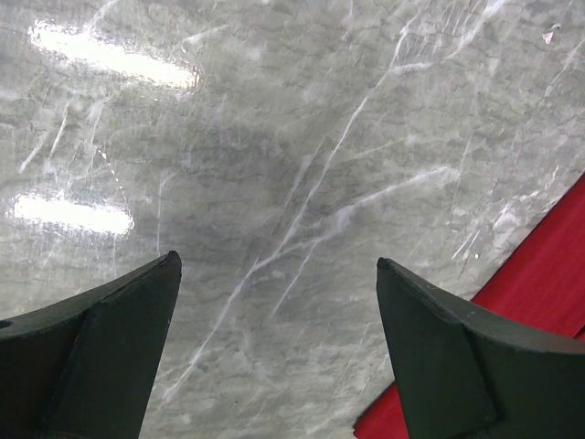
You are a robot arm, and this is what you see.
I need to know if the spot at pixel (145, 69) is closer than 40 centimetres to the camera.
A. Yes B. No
A.
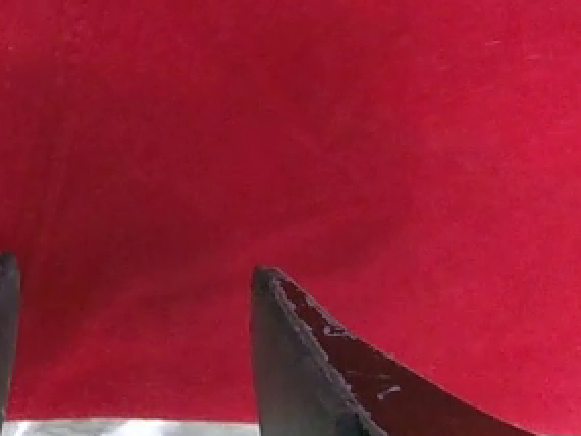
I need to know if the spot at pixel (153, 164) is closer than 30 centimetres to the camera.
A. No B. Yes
B.
